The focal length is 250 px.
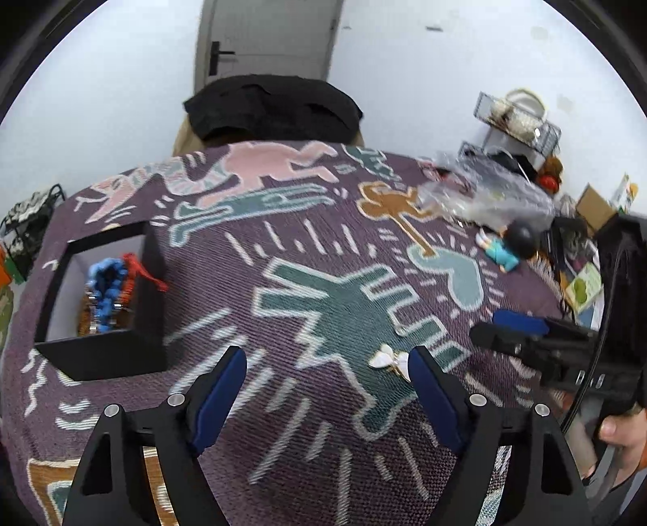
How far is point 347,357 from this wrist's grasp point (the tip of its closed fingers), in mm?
63

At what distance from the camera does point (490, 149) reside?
0.66 meters

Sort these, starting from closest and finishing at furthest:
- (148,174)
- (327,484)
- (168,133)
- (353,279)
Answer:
(327,484)
(353,279)
(148,174)
(168,133)

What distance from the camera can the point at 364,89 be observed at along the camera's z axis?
1.08 metres

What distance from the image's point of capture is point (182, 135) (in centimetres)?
45.6

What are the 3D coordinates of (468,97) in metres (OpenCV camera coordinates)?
(0.546, -0.704, 0.637)

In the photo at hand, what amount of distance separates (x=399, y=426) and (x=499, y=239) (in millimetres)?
324

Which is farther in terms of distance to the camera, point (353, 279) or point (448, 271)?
point (448, 271)

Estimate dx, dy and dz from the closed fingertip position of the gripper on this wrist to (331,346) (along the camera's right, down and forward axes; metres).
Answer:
(0.005, 0.016, 0.061)

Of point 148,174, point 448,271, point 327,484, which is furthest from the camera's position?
point 148,174

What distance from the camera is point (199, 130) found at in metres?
0.44

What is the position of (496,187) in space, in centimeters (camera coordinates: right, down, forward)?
(32.9, -18.0, 37.0)

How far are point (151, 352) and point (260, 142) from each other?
37.9 cm

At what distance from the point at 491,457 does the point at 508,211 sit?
0.39 metres

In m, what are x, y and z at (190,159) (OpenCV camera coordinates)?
(-0.226, -0.203, 0.335)

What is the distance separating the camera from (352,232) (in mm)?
297

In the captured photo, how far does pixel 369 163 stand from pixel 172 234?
393 mm

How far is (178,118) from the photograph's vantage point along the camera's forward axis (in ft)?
3.51

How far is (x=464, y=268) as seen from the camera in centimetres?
29.1

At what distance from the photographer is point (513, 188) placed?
1.139ft

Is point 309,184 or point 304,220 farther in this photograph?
point 309,184

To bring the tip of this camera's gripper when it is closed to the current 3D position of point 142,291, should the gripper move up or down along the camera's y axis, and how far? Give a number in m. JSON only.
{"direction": "up", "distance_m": 0.028}

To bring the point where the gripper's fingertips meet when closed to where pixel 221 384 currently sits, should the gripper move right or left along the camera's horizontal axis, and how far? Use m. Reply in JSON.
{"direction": "left", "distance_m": 0.040}

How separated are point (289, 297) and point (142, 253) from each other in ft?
0.43

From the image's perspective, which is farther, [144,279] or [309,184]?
[309,184]

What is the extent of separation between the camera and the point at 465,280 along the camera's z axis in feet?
0.91

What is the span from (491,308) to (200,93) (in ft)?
2.48
